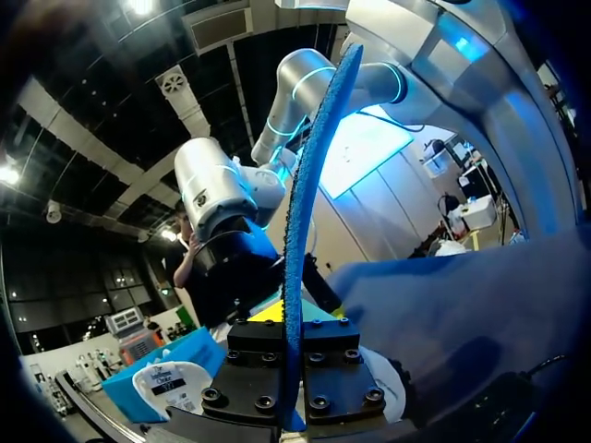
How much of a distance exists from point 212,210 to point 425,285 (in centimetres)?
37.7

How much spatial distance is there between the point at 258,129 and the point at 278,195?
597.1 cm

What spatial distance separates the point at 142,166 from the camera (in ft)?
13.419

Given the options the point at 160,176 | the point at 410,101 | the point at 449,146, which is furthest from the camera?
the point at 160,176

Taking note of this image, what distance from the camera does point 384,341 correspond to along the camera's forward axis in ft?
0.783

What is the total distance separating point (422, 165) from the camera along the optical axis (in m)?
2.343

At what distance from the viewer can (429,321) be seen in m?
0.202

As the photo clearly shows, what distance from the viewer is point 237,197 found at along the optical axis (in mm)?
237

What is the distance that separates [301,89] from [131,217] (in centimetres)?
719.9

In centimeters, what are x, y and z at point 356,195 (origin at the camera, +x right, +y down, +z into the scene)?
(74.2, -36.5, 220.9)

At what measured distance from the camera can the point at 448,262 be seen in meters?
0.295

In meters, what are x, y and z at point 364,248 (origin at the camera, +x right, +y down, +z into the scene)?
(0.803, 0.260, 2.129)

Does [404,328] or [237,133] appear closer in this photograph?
[404,328]

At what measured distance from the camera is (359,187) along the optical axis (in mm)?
2220

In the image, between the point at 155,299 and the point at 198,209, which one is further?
the point at 155,299

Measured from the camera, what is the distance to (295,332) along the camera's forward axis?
0.075 m

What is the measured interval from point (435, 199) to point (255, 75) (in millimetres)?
4604

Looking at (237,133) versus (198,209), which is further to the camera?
(237,133)

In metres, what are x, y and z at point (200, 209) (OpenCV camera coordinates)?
(-0.118, -0.020, 0.227)

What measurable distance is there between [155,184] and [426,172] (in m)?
6.605

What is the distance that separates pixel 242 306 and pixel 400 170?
263.6cm

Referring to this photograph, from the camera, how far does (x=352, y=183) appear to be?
1828 millimetres

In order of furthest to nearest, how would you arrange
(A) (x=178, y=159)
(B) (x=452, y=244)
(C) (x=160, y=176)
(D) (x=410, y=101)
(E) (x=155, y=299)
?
(E) (x=155, y=299), (C) (x=160, y=176), (B) (x=452, y=244), (D) (x=410, y=101), (A) (x=178, y=159)
